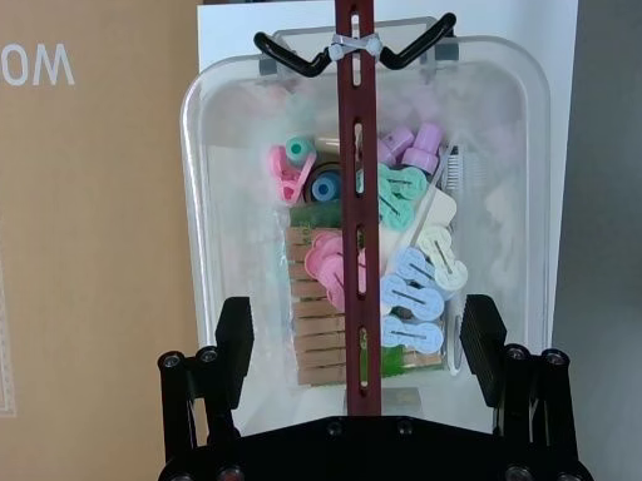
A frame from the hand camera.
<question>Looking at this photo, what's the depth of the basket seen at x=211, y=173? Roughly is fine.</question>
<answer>29 cm</answer>
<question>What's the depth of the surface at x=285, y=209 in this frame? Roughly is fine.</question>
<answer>41 cm</answer>
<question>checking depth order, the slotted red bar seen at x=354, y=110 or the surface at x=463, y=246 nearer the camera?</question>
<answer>The slotted red bar seen at x=354, y=110</answer>
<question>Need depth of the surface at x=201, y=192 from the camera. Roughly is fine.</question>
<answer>28 cm</answer>
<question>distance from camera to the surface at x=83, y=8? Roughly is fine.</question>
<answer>46 cm</answer>
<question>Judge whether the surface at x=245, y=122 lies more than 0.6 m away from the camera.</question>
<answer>No</answer>
